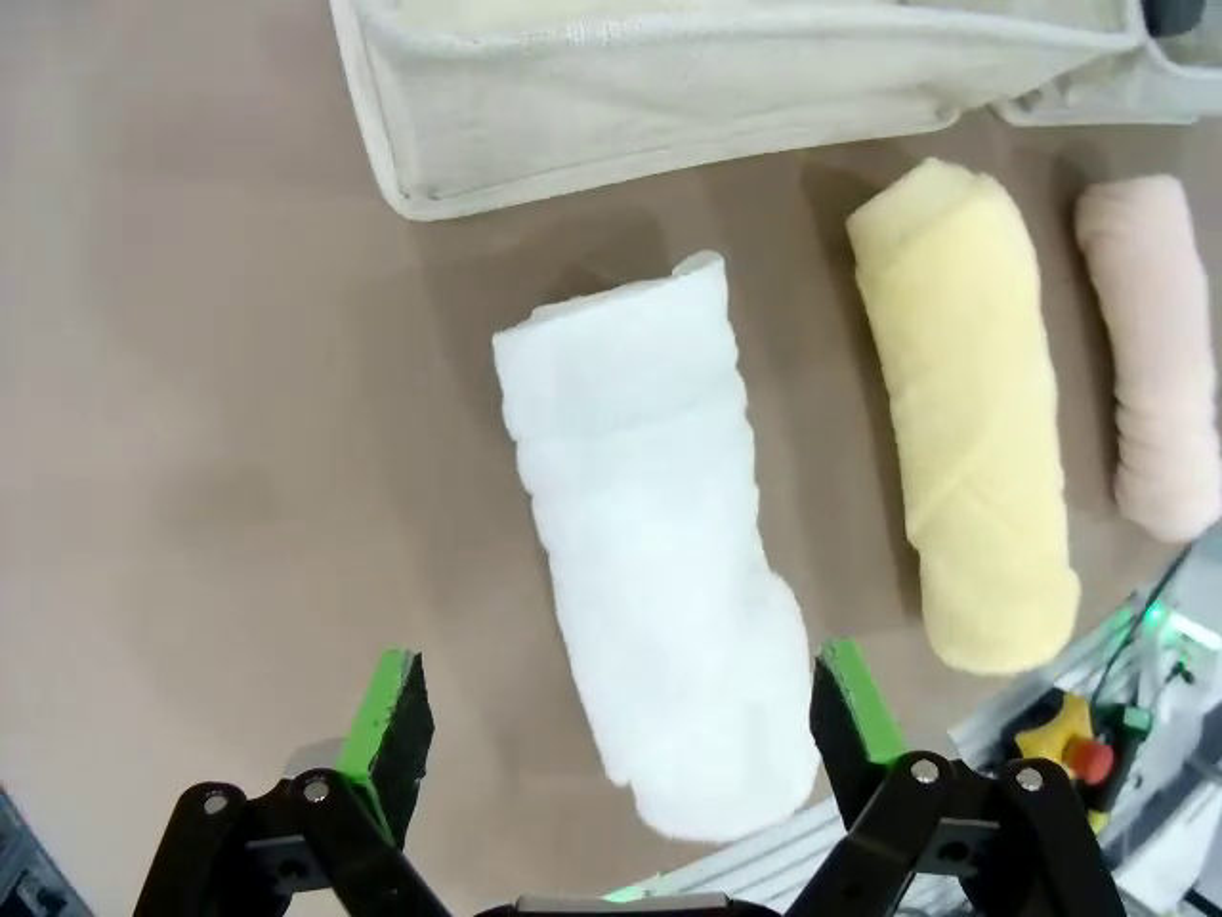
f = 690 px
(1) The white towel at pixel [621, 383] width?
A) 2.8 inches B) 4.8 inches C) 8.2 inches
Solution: A)
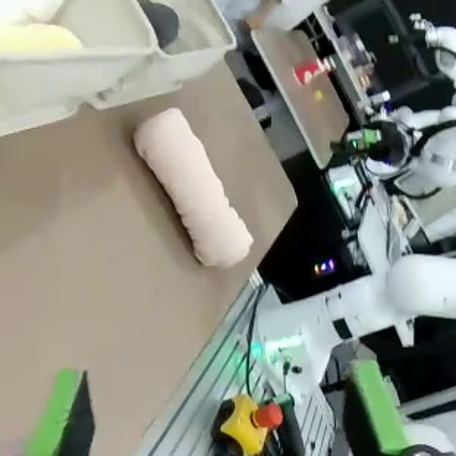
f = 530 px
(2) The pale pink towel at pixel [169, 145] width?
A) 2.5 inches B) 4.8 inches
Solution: A)
